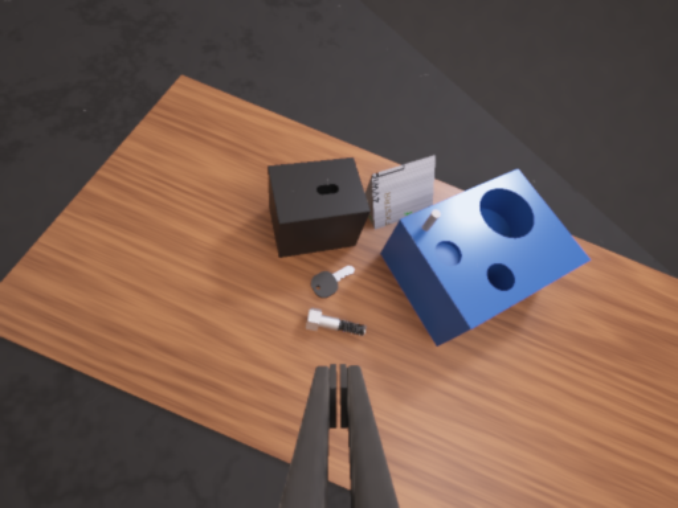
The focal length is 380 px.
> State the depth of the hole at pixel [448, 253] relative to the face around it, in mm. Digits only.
5
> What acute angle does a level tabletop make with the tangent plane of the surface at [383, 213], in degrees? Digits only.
57
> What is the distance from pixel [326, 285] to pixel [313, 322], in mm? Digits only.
39
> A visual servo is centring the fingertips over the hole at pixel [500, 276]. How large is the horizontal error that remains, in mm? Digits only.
160
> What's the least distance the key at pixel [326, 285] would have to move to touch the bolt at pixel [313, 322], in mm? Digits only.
13
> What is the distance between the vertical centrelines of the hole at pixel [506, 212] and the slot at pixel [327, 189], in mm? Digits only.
144
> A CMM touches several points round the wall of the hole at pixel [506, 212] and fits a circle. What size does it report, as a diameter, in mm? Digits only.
47
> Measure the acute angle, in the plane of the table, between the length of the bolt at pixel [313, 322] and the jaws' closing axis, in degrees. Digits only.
11
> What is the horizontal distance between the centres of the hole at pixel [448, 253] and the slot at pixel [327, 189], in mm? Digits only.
102
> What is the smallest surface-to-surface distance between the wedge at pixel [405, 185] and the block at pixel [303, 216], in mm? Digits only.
17
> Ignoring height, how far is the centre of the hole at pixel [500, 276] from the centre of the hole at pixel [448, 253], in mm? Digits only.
42
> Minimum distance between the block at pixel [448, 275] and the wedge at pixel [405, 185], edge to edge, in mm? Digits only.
18
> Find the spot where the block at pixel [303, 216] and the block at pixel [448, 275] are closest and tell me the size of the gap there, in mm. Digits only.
23
